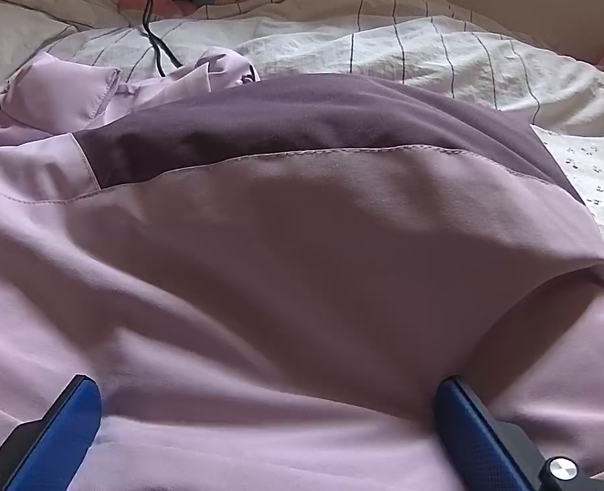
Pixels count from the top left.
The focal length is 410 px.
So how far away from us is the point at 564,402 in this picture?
I'd say 9.0 centimeters.
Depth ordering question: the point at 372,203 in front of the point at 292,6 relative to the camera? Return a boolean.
True
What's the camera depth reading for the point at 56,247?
That's 12.1 centimeters.
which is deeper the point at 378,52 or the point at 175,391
The point at 378,52, by depth.
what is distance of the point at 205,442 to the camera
9.6 centimeters.
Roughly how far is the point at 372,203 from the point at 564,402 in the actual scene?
Looks like 7.9 centimeters.
